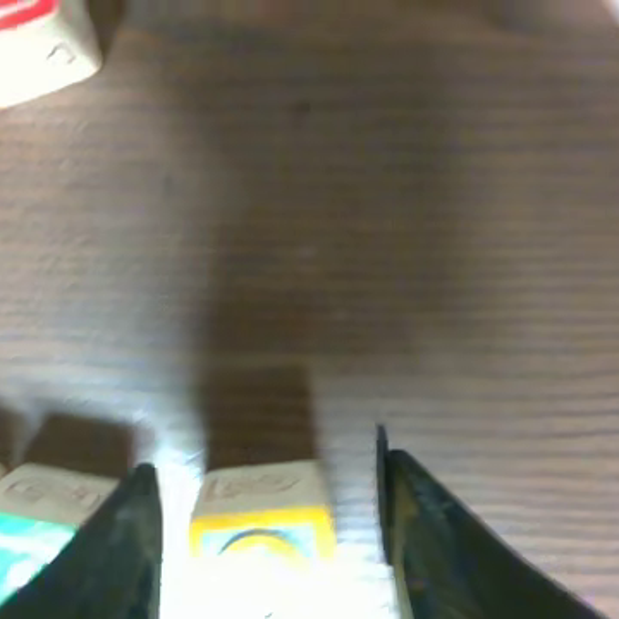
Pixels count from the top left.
- In a left-right flipped copy of this picture, which side would the blue-lettered cube @ (18,523) be on relative to the pale yellow-faced cube @ (262,518), right or left?
a. right
b. left
- a.
- A gripper sweeps horizontally across the image from the right edge to the left edge. Which does it pass first, the pale yellow-faced cube @ (262,518) or the blue-lettered cube @ (18,523)?
a. the pale yellow-faced cube
b. the blue-lettered cube
- a.
